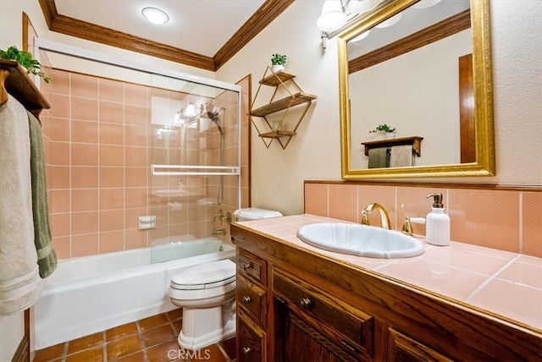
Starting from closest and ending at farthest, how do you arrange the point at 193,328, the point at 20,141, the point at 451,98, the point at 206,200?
1. the point at 20,141
2. the point at 451,98
3. the point at 193,328
4. the point at 206,200

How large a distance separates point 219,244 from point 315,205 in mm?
1213

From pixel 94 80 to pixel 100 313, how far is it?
2.01 metres

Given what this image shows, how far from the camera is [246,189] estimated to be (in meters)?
2.32

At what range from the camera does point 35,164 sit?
0.92m

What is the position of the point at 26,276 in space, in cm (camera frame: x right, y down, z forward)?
(-74, 29, 74)

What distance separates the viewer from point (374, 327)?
2.07ft

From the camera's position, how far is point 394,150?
1164 millimetres

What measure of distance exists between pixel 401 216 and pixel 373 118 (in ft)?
1.66

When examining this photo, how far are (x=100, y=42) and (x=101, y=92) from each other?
0.46 meters

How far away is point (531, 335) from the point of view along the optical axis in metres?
0.39

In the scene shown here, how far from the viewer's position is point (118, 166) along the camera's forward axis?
2.40m

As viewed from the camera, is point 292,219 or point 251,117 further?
point 251,117

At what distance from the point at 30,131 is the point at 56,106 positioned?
5.32 feet

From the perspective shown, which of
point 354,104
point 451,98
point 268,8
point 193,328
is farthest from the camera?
point 268,8

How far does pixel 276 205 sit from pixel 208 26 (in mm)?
1743

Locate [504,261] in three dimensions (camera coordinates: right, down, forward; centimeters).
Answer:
(68, 24, 71)

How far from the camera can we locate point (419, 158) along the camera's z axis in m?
1.06

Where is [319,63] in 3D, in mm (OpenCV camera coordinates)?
(303, -731, 1521)

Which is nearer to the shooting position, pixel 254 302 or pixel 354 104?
pixel 254 302

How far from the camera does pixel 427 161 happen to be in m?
1.03

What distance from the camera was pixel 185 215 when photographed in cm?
229
